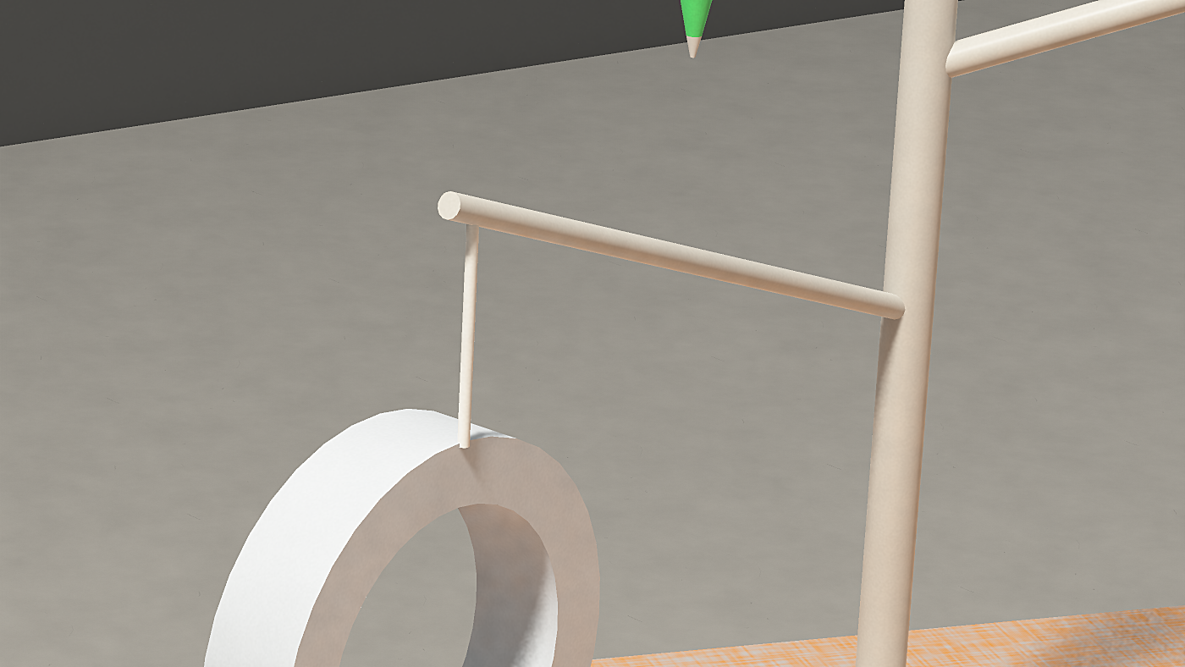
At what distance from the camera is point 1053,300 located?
4063 mm

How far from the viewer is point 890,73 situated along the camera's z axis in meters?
4.76

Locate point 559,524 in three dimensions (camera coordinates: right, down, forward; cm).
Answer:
(-0.7, 4.3, 100.5)

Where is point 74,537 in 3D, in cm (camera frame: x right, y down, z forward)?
(-39.2, 15.4, 340.5)

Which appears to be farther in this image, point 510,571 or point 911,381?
point 911,381

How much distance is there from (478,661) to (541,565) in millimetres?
33

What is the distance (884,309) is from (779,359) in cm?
279.3

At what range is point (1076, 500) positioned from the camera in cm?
358.3

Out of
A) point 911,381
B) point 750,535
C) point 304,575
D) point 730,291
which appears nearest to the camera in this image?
point 304,575

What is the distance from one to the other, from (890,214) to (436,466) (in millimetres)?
170

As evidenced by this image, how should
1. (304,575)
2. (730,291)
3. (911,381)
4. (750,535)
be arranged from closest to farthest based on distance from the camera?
(304,575) → (911,381) → (750,535) → (730,291)

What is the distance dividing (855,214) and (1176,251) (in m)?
0.31

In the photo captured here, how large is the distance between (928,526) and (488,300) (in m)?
0.61

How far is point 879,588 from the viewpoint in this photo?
111.2cm

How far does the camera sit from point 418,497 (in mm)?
962

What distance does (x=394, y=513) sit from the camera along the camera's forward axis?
957 mm

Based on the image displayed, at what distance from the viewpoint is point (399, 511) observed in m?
0.96

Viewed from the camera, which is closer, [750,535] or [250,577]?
[250,577]

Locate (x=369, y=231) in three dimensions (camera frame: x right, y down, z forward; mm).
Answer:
(-206, -94, 4155)

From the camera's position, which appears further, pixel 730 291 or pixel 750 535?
pixel 730 291

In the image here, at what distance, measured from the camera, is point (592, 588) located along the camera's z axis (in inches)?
40.19

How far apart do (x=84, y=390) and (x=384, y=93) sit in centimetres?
95.1

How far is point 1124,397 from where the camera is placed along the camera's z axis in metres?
3.82
